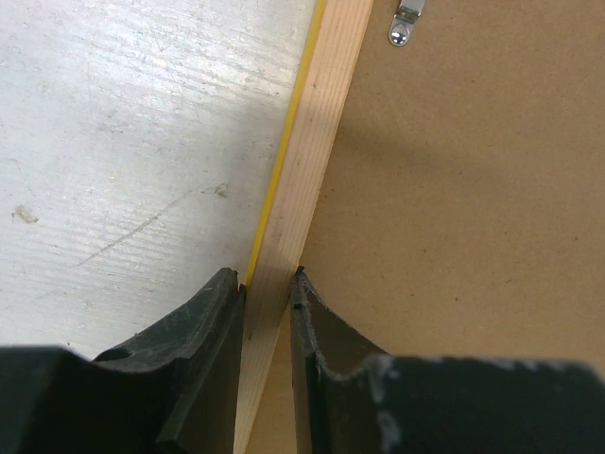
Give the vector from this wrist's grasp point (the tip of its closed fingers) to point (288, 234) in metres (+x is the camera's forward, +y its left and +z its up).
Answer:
(-0.003, -0.009, 0.016)

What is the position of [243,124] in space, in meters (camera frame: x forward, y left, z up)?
(0.147, 0.021, 0.037)

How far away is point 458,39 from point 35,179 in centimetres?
15.9

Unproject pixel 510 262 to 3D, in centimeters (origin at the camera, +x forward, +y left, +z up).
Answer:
(16.8, -8.3, -1.4)

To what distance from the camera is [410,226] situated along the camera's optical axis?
6.32 inches

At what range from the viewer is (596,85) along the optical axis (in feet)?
0.515

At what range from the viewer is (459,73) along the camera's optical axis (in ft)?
0.499

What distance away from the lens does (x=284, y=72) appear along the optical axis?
0.477 feet

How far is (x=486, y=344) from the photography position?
17.5 centimetres

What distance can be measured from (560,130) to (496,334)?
84 mm

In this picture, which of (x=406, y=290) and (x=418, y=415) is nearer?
(x=418, y=415)

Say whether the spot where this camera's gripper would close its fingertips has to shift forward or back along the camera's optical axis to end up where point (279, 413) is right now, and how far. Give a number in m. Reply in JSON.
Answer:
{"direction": "back", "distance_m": 0.099}

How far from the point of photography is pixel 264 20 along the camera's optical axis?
14.1 cm

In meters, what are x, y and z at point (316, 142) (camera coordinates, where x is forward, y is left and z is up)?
(0.141, -0.004, 0.029)

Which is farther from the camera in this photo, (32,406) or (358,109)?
(358,109)

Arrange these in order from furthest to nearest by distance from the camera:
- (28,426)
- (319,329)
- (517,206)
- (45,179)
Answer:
(517,206) > (45,179) > (319,329) > (28,426)

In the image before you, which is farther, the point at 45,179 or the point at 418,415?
the point at 45,179

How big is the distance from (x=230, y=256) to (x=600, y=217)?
14.8 centimetres

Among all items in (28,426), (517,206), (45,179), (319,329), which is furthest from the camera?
(517,206)

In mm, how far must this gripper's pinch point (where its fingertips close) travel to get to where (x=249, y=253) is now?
14

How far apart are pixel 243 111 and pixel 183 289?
7.1cm

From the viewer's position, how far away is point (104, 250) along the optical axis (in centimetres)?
14.8

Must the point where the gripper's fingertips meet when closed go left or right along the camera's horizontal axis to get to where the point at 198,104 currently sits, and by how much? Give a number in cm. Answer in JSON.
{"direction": "left", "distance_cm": 2.3}

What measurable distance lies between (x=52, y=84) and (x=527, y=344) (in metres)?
0.211

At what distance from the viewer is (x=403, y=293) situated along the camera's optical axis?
0.544 ft

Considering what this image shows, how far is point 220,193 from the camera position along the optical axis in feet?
0.495

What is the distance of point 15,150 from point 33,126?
1.1cm
